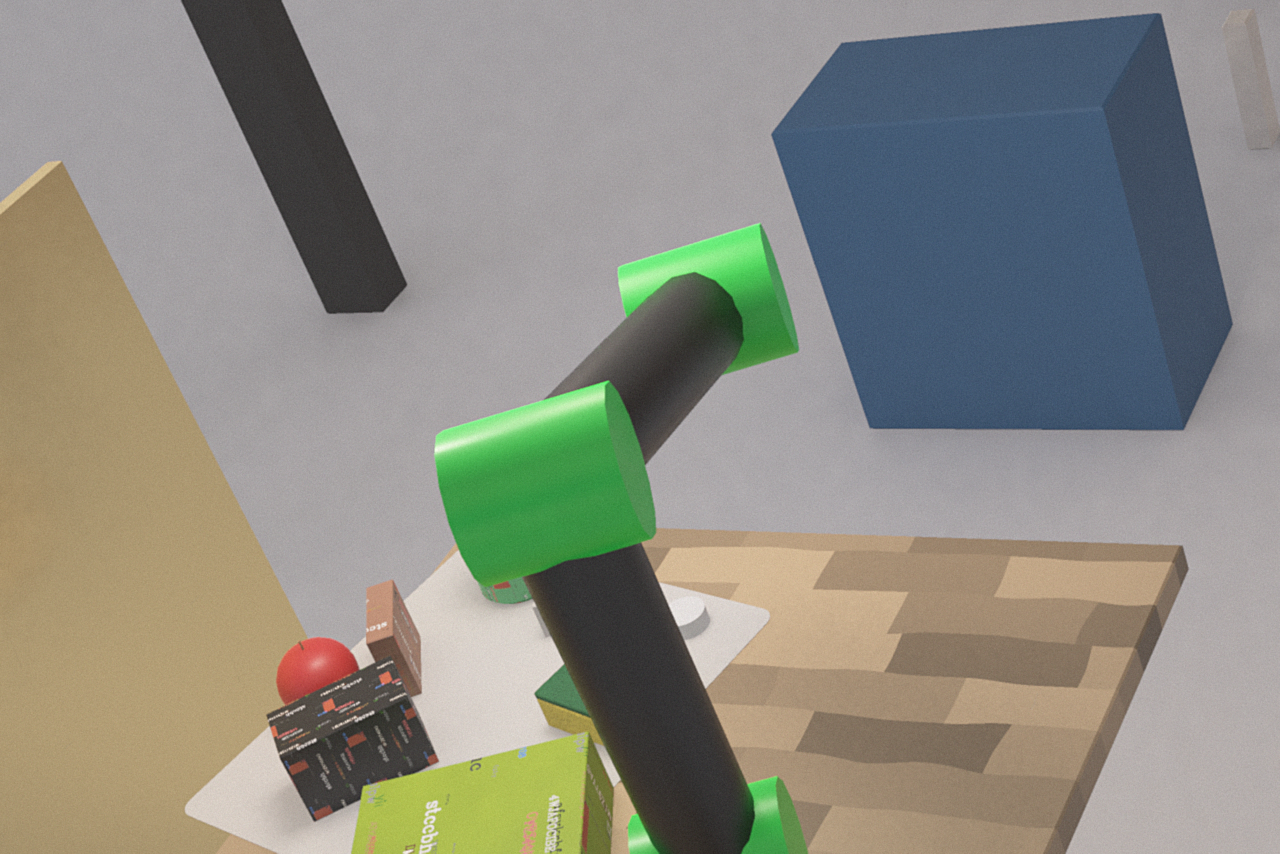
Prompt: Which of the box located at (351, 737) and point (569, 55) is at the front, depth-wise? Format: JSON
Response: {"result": "box located at (351, 737)"}

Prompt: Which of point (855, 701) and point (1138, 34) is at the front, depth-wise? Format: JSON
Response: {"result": "point (855, 701)"}

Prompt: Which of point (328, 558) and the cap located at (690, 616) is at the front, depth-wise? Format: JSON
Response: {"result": "cap located at (690, 616)"}

